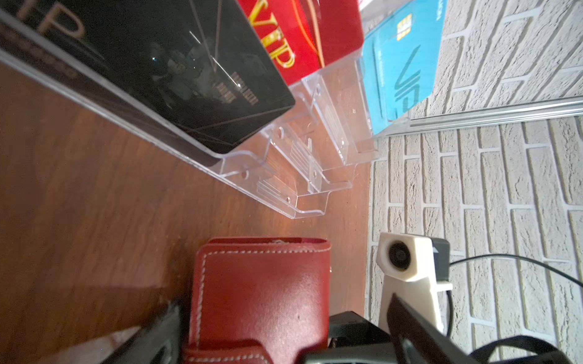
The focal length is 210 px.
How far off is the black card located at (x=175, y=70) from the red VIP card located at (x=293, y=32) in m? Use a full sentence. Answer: Going straight from the red VIP card located at (x=293, y=32) to the black card located at (x=175, y=70) covers 0.048 metres.
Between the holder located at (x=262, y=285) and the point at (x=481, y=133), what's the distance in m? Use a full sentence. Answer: The actual distance between the holder located at (x=262, y=285) and the point at (x=481, y=133) is close to 0.792 metres.
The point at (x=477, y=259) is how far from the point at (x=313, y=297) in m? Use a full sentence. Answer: Going straight from the point at (x=313, y=297) to the point at (x=477, y=259) covers 0.649 metres.
